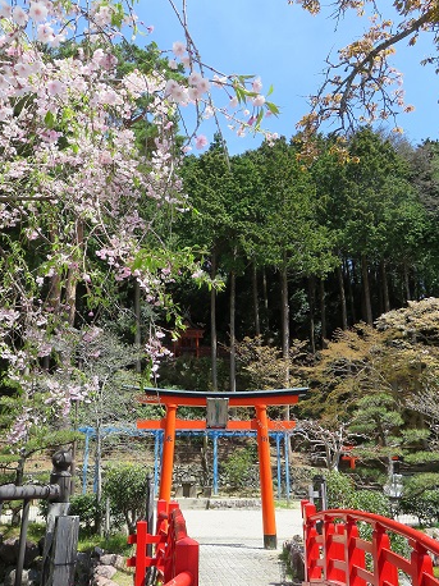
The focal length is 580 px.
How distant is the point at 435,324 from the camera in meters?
18.9

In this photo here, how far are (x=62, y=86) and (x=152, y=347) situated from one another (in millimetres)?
2586

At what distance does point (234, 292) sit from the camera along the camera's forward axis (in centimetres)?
2748

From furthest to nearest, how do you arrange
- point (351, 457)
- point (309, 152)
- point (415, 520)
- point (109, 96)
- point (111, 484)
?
point (351, 457) > point (415, 520) > point (111, 484) > point (309, 152) > point (109, 96)

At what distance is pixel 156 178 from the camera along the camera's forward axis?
3.62 metres

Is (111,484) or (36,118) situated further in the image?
(111,484)

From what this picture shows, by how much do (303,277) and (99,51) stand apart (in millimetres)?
25996

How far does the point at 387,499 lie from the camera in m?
12.4

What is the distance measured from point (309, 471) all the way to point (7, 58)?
1972 centimetres

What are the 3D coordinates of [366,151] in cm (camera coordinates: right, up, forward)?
(648, 624, 2554)

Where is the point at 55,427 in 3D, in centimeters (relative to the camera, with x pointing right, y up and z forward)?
(-397, -326, 1396)

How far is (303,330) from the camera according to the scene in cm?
3062

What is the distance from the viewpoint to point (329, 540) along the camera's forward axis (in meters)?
5.98

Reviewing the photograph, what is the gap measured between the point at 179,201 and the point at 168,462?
9.08m

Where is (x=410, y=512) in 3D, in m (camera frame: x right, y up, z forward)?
(4.24, -4.88, 13.11)

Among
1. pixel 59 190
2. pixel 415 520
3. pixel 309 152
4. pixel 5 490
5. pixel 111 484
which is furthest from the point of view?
pixel 415 520

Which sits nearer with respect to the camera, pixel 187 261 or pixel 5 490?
pixel 5 490

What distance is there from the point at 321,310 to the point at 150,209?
2344 cm

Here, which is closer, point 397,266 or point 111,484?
point 111,484

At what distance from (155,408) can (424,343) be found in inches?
402

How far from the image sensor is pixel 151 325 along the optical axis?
14.3 ft

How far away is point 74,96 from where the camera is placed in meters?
3.68

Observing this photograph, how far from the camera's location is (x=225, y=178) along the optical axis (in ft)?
80.2
